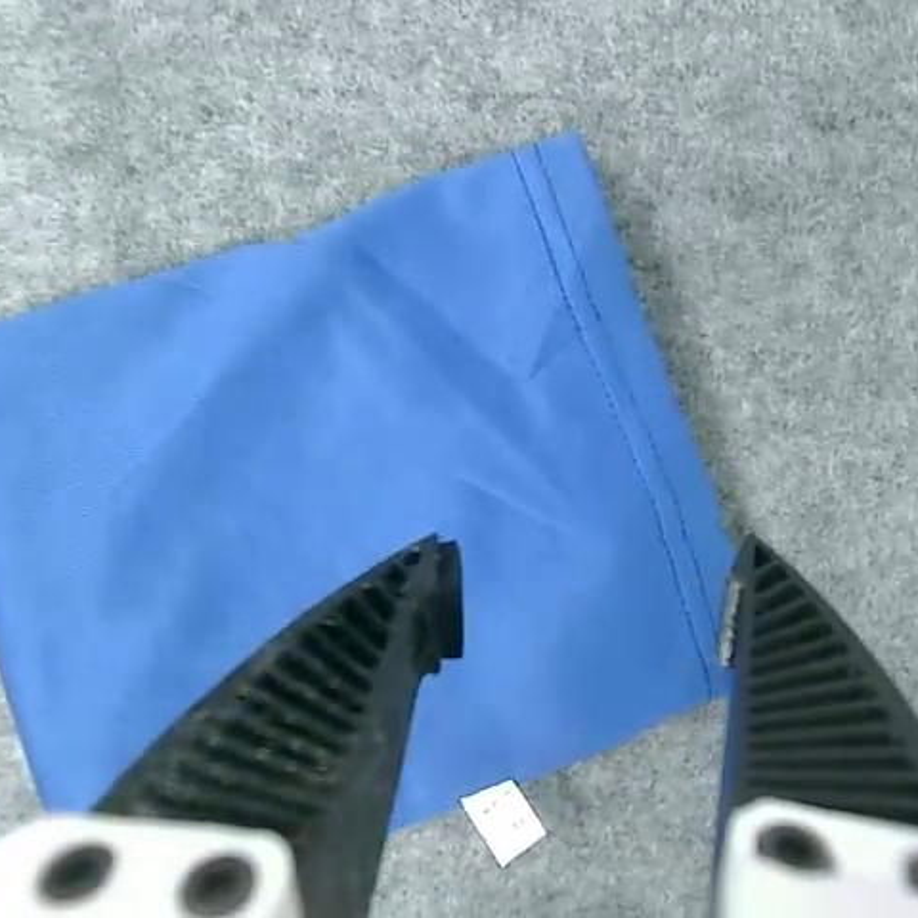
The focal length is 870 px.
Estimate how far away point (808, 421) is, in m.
0.247
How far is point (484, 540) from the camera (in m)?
0.217
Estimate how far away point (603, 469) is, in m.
0.218
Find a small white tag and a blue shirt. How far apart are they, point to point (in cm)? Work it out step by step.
Small white tag: at (502, 821), depth ≈ 22.0 cm
Blue shirt: at (297, 438), depth ≈ 21.4 cm
Gap across the image ≈ 10.9 cm
Depth gap = 22.0 − 21.4 = 0.6 cm
Total distance = √(gap across the image² + depth gap²) = √(10.9² + 0.6²) = 10.9 cm
